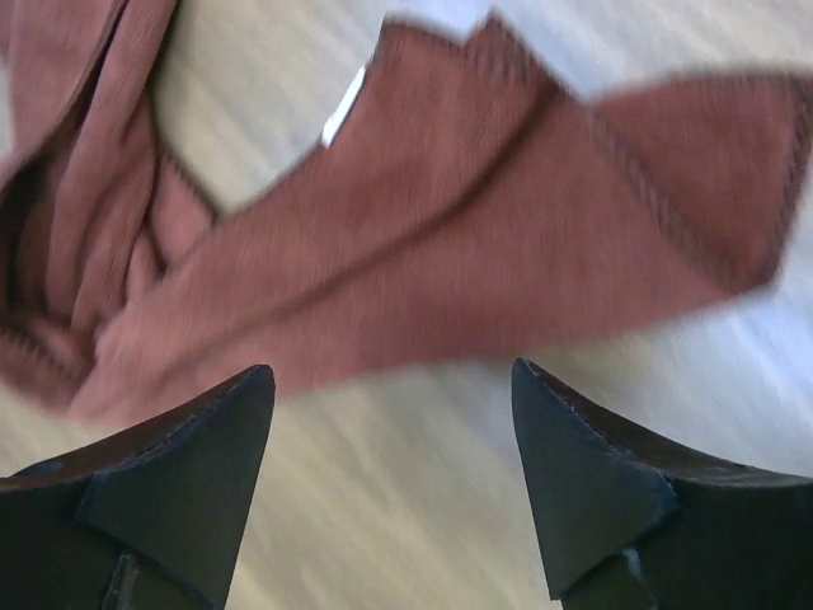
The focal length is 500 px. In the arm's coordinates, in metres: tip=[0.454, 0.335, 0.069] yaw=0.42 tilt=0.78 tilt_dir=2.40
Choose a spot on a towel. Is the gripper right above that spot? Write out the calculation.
Towel: at (483, 242)
Spot straight below the gripper: (428, 347)
Gap right in the image: about 0.020 m
Gap up in the image: about 0.038 m
Image right, in the arm's axes = (cos(yaw), sin(yaw)) = (cos(0.42), sin(0.42)) = (0.913, 0.408)
Image up, in the arm's axes = (-sin(yaw), cos(yaw)) = (-0.408, 0.913)
Move = gap right * image right + gap up * image up = 0.020 * (0.913, 0.408) + 0.038 * (-0.408, 0.913) = (0.003, 0.043) m
Goal = tip + move = (0.454, 0.335) + (0.003, 0.043) = (0.457, 0.378) m
Distance to move = sqrt(0.003^2 + 0.043^2) = 0.043 m
Lined up (within 0.02 m)? 0.043 >= 0.02, so no
